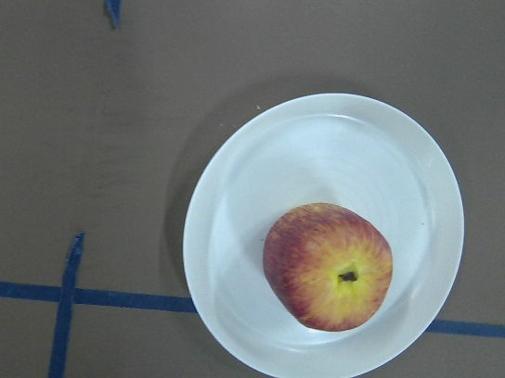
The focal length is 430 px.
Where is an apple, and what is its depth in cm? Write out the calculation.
Location: (329, 269)
Endpoints: (280, 217), (374, 312)
Size in pixels = √((374 - 280)² + (312 - 217)²) = 134 px
True size ≈ 7.1 cm
Depth = focal length × true size / size in pixels = 430 × 7.1 / 134 = 22.8 cm
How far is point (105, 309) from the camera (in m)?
0.271
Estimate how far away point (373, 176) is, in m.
0.280
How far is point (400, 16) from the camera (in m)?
0.284
